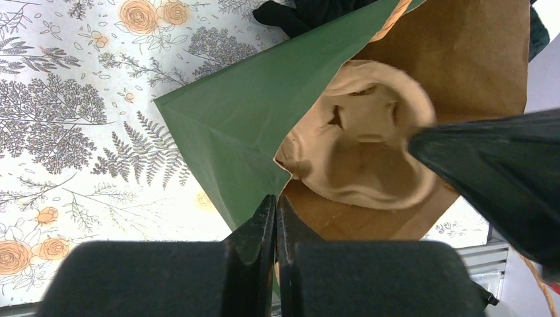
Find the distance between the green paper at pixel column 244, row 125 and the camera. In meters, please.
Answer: 0.160 m
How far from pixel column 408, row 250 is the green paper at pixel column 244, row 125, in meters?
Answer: 0.135 m
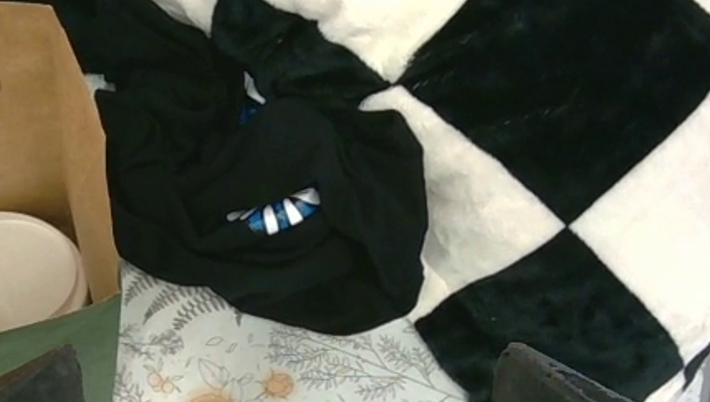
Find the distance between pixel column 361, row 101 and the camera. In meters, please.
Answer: 0.477 m
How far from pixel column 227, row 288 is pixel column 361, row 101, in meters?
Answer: 0.150 m
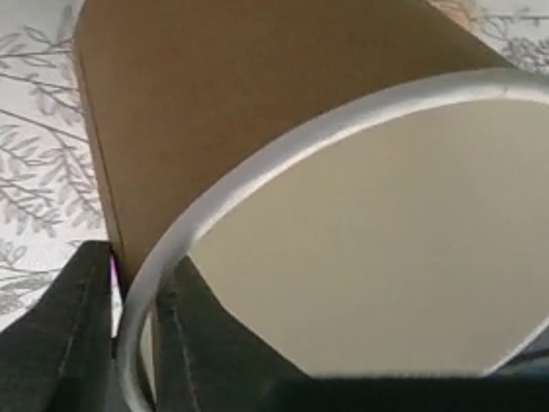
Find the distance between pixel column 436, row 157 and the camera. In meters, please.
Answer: 0.176 m
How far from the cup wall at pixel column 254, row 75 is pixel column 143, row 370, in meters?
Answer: 0.048 m
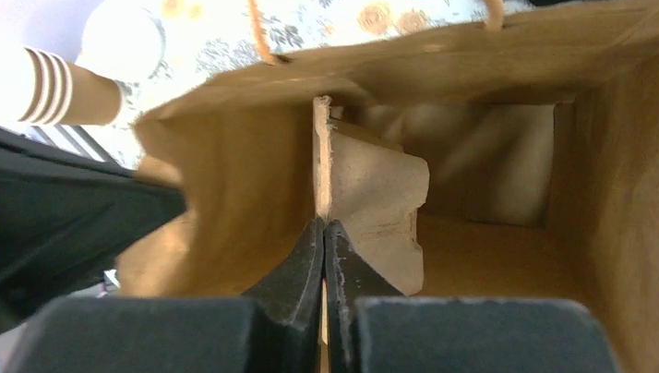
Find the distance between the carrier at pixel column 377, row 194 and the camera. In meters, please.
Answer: 0.174 m
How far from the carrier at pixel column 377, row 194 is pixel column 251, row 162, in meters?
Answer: 0.116 m
